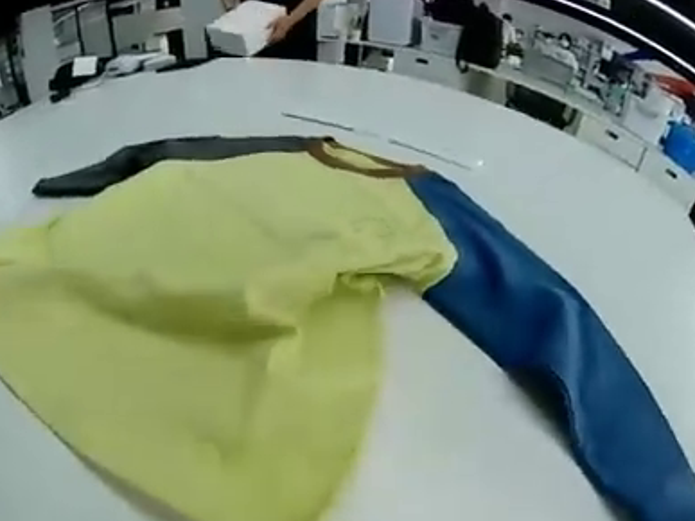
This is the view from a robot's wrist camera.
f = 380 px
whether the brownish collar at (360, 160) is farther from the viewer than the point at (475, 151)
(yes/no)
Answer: No.
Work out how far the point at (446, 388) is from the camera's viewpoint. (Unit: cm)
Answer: Approx. 19 cm.
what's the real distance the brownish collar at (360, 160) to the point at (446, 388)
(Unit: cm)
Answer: Approx. 29 cm.
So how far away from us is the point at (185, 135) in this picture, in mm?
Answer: Approx. 492 mm.
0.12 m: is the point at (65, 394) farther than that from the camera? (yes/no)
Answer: Yes.
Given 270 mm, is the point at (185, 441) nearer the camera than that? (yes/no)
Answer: Yes.
